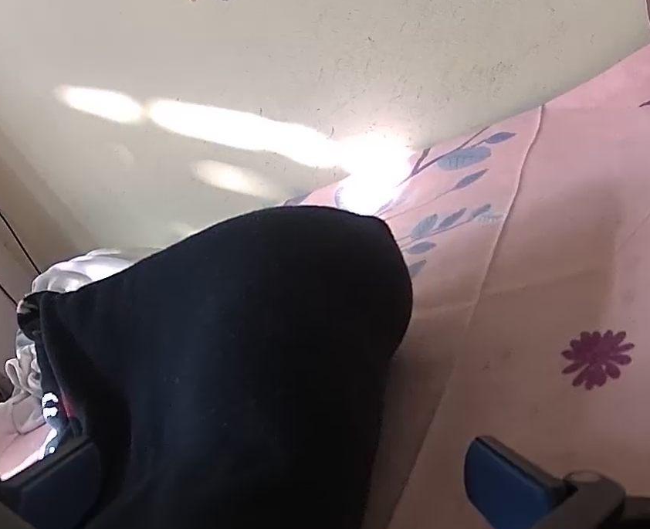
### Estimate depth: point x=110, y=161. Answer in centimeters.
I'd estimate 61.8 centimeters.

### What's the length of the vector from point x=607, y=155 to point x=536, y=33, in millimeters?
About 157 millimeters, straight-line.

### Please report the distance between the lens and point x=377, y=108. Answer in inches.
18.6 inches.

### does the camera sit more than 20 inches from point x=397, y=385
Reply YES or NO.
NO

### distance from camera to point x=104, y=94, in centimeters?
Its depth is about 56.2 centimeters.

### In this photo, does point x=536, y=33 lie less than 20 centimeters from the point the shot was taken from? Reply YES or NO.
NO

